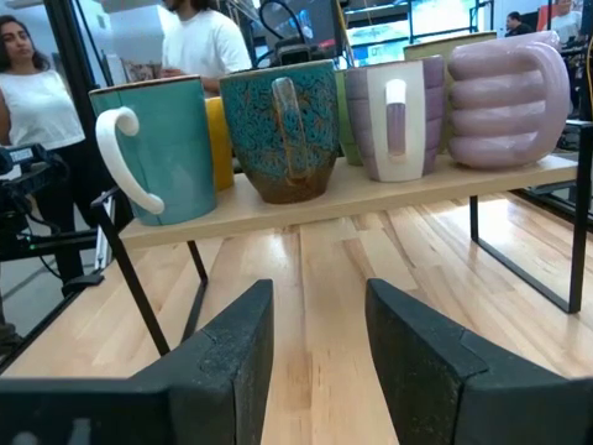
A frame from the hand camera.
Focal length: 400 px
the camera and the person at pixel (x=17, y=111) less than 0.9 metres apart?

no

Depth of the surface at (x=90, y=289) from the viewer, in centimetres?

60.7

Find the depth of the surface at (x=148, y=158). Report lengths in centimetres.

32.4

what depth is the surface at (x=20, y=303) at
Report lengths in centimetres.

260.9

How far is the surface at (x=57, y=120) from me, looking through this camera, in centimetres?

214.8

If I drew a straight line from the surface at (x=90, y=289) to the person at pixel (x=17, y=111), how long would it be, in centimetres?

197.2

